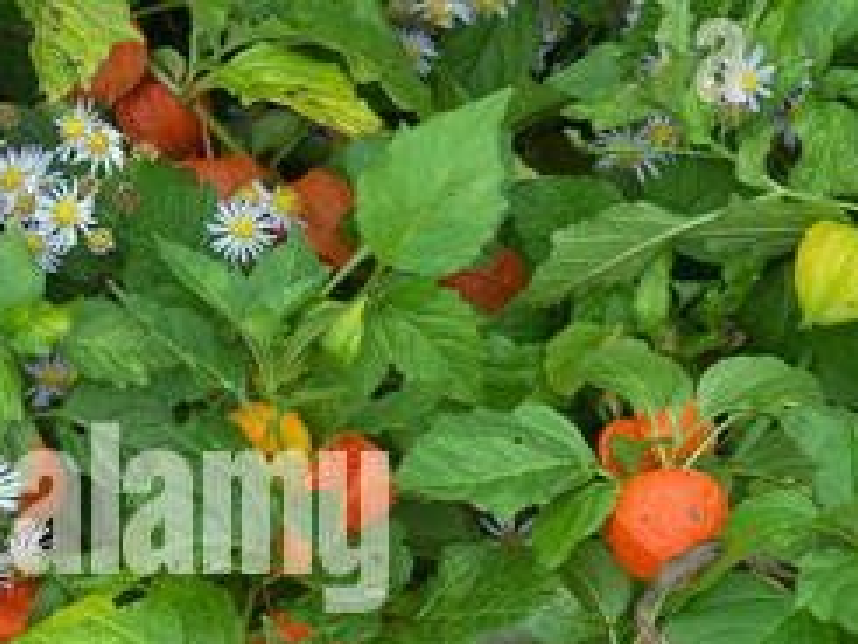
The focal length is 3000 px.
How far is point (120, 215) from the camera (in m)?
1.25
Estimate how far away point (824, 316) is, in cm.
120.6
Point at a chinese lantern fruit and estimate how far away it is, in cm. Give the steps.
Position in the image: (663, 519)
Endpoints: (611, 551), (716, 484)
Apparent size = sqrt((716 - 611)^2 + (551 - 484)^2) = 125 px
Actual size: about 4.6 cm
Depth = focal length * actual size / apparent size = 3000 * 4.6 / 125 = 110.4 cm
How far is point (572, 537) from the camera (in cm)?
111.1
